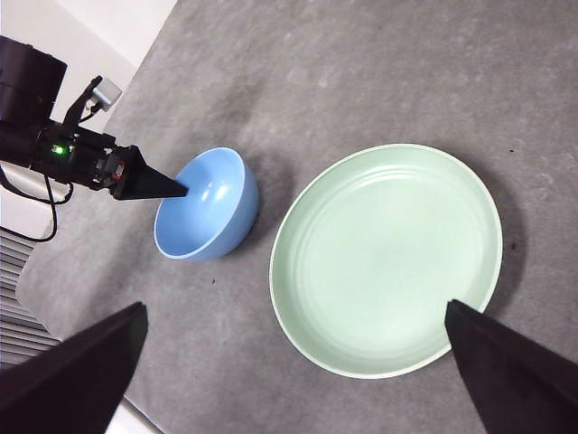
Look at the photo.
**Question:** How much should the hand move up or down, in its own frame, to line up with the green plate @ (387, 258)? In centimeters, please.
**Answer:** Move 8.5 cm down.

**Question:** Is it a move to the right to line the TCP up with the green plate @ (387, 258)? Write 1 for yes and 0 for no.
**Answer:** 1

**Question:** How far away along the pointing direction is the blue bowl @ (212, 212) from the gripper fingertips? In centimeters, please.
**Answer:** About 35.3 cm along the axis.

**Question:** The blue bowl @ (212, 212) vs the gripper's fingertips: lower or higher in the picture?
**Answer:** The blue bowl @ (212, 212) is higher in the picture.

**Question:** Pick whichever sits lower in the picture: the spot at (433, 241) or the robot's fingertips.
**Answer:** The robot's fingertips are lower in the picture.

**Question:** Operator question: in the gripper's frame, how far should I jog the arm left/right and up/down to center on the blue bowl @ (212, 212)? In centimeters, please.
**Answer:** Move 10.1 cm to the left and 10.1 cm down.

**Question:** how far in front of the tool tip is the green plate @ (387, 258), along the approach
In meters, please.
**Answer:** The green plate @ (387, 258) is 0.201 m ahead.

